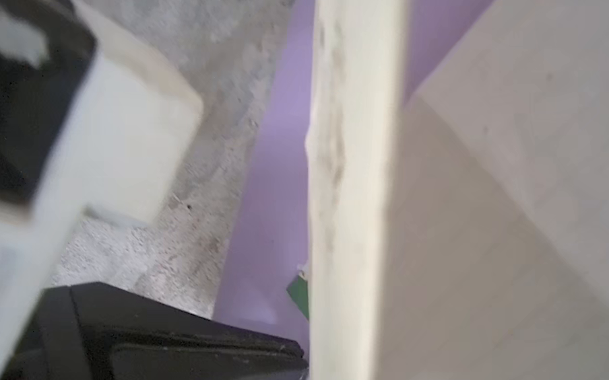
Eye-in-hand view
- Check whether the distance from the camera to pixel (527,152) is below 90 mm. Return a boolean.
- False
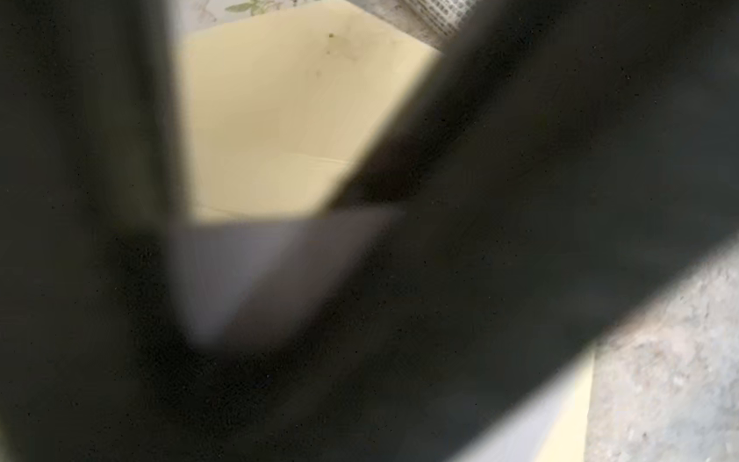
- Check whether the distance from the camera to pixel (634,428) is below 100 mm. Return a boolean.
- False
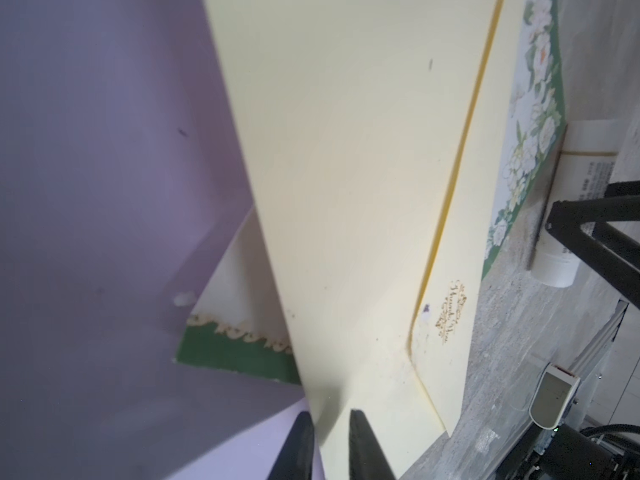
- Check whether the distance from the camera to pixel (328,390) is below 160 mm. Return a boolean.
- True
